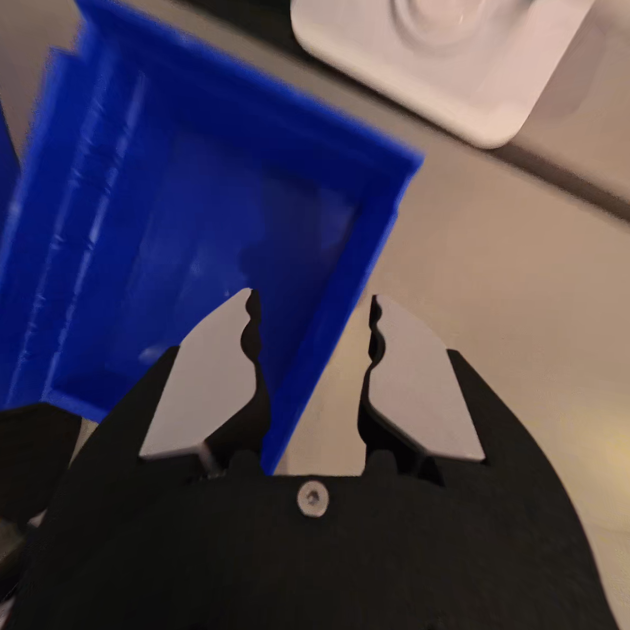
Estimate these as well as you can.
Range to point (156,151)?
0.23 metres
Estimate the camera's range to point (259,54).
0.23 metres
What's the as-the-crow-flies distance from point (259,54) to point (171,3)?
0.08 metres
